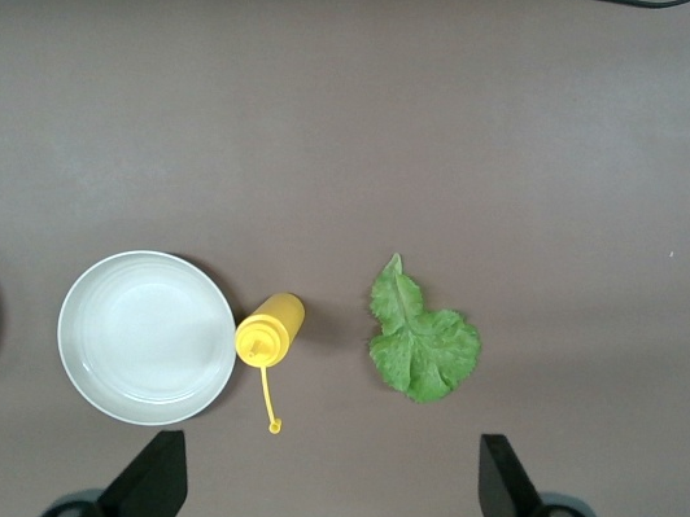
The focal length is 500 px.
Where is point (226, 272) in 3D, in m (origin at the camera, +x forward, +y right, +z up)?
(0.581, -0.135, -0.016)

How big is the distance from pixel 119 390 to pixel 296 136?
355mm

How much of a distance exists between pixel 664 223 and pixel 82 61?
67.7 cm

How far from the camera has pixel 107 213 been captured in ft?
1.906

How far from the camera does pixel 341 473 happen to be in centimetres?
59.7

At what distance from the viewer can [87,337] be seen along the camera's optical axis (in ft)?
1.915

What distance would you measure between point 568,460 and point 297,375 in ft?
1.114

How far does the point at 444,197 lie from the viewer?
1.840 ft

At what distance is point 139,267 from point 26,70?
0.818 feet

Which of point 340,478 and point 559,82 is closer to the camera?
point 559,82

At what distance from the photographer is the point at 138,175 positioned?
57.5 cm

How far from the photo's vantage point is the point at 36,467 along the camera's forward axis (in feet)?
2.013

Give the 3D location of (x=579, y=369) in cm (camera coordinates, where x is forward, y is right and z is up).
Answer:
(57.2, 27.5, -13.1)

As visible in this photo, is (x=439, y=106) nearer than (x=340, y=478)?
Yes

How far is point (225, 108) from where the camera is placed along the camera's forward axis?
563mm

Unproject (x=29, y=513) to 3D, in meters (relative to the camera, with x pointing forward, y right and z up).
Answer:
(0.619, -0.382, -0.310)

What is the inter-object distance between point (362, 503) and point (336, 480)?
43mm

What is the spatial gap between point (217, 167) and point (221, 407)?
10.97 inches

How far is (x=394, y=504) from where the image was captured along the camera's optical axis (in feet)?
1.959

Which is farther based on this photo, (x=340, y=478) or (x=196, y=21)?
(x=340, y=478)

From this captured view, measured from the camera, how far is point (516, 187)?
55.6 centimetres
